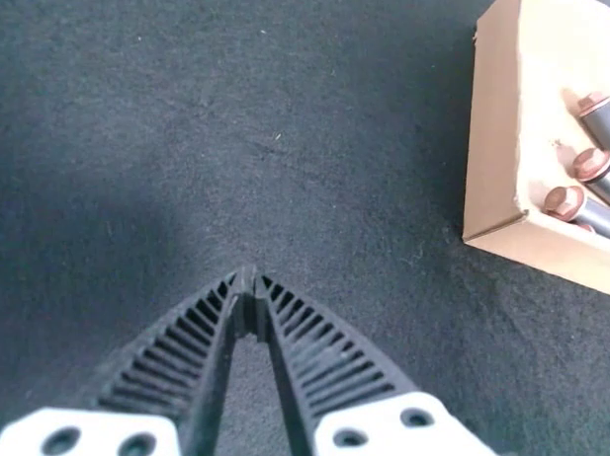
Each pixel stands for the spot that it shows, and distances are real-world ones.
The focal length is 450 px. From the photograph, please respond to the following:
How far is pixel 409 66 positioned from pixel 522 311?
0.473 feet

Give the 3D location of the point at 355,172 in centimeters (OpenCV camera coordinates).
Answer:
(2.5, -2.7, 22.0)

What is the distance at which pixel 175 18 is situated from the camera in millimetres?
217

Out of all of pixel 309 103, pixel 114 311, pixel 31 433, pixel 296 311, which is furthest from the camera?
pixel 309 103

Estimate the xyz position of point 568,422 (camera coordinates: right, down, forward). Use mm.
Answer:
(119, 88, 208)

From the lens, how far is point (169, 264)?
176mm

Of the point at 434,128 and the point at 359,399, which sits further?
the point at 434,128

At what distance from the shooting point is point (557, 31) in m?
0.279

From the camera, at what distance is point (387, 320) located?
0.645 ft

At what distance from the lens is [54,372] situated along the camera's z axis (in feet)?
0.496

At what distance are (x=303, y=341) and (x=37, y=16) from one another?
0.194m

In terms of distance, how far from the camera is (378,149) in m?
0.229

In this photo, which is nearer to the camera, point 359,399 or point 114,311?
point 359,399

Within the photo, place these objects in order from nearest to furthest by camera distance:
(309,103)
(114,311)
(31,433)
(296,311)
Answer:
(31,433) → (296,311) → (114,311) → (309,103)

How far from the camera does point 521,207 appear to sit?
0.190 metres

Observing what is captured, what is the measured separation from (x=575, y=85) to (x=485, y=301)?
0.182 m

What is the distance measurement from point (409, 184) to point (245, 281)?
129mm

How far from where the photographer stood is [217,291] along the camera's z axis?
11.9cm

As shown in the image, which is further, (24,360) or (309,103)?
(309,103)

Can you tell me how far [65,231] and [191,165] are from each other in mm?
56

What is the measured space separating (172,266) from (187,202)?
2.8cm

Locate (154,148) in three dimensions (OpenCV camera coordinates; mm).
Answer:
(-64, -34, 191)

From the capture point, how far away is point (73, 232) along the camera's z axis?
169 mm
